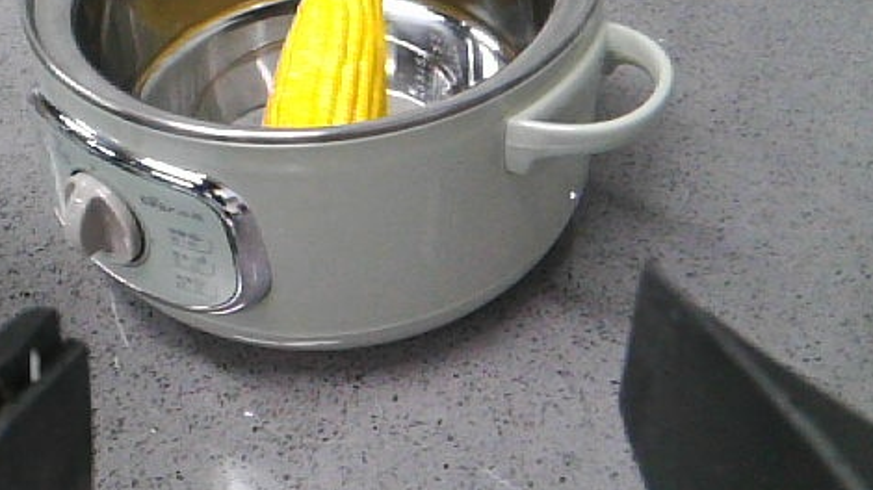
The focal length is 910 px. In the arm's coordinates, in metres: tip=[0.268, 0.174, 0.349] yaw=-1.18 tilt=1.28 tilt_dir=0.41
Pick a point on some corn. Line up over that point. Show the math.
Corn: pixel (331, 82)
Spot straight below the gripper: below the image
Gap right in the image ≈ -0.014 m
Gap up in the image ≈ 0.237 m
Image right, in the arm's axes = (cos(yaw), sin(yaw)) = (cos(-1.18), sin(-1.18)) = (0.381, -0.925)
Image up, in the arm's axes = (-sin(yaw), cos(yaw)) = (0.925, 0.381)
Move = gap right × image right + gap up × image up = -0.014 × (0.381, -0.925) + 0.237 × (0.925, 0.381) = (0.214, 0.103) m
Goal = tip + move = (0.268, 0.174) + (0.214, 0.103) = (0.482, 0.277) m
Length of the move = √(0.214² + 0.103²) = 0.237 m
Lined up to begin with (within 0.02 m)? 0.237 ≥ 0.02, so no
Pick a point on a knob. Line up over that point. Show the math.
Knob: pixel (101, 227)
Spot straight below the gripper: below the image
Gap right in the image ≈ -0.100 m
Gap up in the image ≈ 0.171 m
Image right, in the arm's axes = (cos(yaw), sin(yaw)) = (cos(-1.18), sin(-1.18)) = (0.381, -0.925)
Image up, in the arm's axes = (-sin(yaw), cos(yaw)) = (0.925, 0.381)
Move = gap right × image right + gap up × image up = -0.100 × (0.381, -0.925) + 0.171 × (0.925, 0.381) = (0.120, 0.158) m
Goal = tip + move = (0.268, 0.174) + (0.120, 0.158) = (0.388, 0.332) m
Length of the move = √(0.120² + 0.158²) = 0.198 m
Lined up to begin with (within 0.02 m)? 0.198 ≥ 0.02, so no
